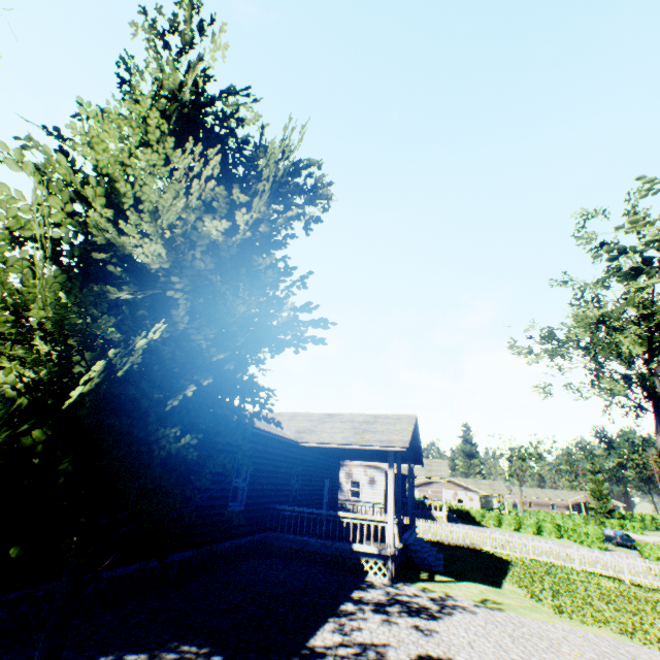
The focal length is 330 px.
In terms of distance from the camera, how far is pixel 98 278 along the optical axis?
10.6ft

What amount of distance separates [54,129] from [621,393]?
2436 cm

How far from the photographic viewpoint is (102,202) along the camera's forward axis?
3170 mm

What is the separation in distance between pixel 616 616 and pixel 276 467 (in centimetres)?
1372

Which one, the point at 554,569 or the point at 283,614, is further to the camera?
the point at 554,569

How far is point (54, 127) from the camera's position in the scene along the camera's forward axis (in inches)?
167

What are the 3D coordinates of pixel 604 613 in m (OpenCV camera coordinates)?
(10.20, 10.51, 12.25)

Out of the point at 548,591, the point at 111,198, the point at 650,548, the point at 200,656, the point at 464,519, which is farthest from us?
the point at 464,519

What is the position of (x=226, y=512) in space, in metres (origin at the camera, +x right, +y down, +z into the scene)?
(-0.88, 1.55, 2.81)

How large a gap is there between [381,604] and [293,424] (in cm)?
880

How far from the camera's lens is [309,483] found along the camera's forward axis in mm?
17609

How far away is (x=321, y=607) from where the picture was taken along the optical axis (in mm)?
8109

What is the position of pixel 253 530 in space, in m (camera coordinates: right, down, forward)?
(-2.84, 7.41, 12.19)

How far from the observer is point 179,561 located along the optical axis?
8.88 metres

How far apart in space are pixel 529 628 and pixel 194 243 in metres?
12.8

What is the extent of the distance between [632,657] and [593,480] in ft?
258

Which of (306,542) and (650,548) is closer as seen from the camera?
(306,542)

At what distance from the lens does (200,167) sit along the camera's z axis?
2760mm

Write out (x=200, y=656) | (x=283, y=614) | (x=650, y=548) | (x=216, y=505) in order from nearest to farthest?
(x=200, y=656) → (x=283, y=614) → (x=216, y=505) → (x=650, y=548)

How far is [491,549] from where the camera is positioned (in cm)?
2189

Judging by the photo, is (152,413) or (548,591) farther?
(548,591)

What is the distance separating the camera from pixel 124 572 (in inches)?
281

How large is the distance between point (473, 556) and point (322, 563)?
1131 cm
